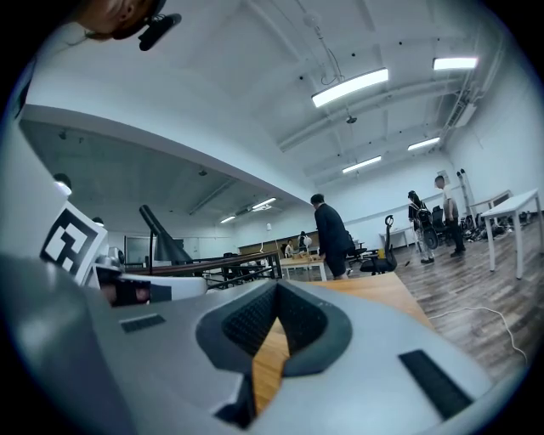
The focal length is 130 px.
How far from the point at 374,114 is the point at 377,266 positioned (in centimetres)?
339.8

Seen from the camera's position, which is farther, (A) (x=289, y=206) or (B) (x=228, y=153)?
(A) (x=289, y=206)

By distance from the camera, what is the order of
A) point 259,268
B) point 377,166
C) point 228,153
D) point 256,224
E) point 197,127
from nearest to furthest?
1. point 197,127
2. point 228,153
3. point 259,268
4. point 377,166
5. point 256,224

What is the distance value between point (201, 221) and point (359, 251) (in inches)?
273.10

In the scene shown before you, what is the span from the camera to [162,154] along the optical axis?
8.262 ft

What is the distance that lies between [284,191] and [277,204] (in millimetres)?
3505

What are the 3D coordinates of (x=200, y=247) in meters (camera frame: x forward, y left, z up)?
(5.530, 3.653, -1.473)

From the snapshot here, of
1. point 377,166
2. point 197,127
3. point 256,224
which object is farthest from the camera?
point 256,224

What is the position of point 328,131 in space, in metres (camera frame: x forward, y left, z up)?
(2.577, -1.217, 2.016)

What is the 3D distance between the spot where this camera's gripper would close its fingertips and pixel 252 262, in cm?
287.3

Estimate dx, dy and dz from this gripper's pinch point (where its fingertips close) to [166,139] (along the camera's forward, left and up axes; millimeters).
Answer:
(785, 1047, 790)

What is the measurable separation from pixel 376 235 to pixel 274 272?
164.60 inches

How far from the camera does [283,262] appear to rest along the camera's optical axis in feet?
7.410

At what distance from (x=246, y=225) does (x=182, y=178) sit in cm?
397.9

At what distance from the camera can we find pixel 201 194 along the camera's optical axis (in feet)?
15.540

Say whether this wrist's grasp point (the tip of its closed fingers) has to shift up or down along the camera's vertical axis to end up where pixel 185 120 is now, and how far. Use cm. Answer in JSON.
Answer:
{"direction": "up", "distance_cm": 115.4}

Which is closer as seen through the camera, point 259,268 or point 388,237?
point 388,237

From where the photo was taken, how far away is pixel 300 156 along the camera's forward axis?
3642 mm

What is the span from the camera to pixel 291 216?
5.988 m

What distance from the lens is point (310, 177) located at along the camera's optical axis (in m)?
4.435

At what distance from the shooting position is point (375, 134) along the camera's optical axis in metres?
2.788

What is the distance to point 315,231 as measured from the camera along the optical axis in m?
5.253

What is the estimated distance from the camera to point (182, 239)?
208.34 inches

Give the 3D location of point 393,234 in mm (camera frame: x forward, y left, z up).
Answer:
(3564, -4109, -633)

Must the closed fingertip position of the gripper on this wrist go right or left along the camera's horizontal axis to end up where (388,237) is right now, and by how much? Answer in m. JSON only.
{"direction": "right", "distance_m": 1.678}

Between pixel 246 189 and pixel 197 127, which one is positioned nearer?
pixel 197 127

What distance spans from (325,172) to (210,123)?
394.4 centimetres
